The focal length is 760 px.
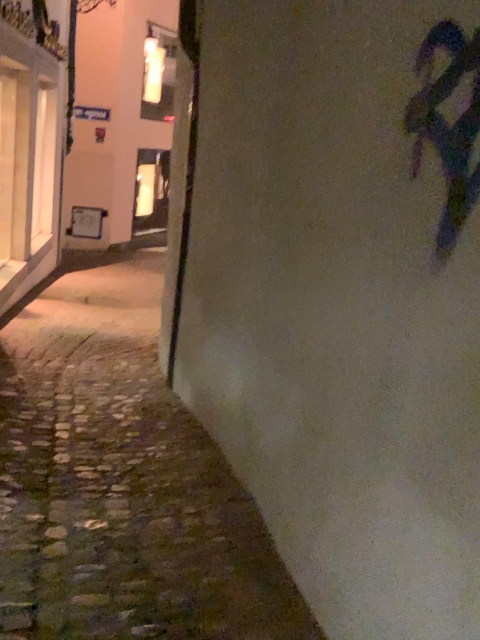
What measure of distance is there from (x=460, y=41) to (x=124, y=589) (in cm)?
184

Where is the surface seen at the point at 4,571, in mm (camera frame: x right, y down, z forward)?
(-755, 806, 2404)

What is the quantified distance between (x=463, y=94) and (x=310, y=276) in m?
1.06

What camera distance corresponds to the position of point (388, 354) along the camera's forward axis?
2083mm

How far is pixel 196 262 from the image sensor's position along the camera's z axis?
458 cm

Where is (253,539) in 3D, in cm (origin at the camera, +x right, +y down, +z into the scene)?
(5, 80, 279)

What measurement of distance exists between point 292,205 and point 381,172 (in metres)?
0.76

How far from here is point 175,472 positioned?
3.40 meters

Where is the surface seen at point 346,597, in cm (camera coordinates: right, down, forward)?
(30, 79, 221)

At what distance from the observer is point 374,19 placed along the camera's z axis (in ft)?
7.30

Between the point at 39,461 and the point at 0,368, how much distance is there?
1526 millimetres

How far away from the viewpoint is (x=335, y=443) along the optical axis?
238 cm

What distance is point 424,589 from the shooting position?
1.81 metres

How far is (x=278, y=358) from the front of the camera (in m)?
2.99

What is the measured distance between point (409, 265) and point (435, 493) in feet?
1.89

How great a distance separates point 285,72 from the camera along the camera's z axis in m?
2.95

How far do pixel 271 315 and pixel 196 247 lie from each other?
1.58m

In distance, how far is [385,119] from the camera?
214cm
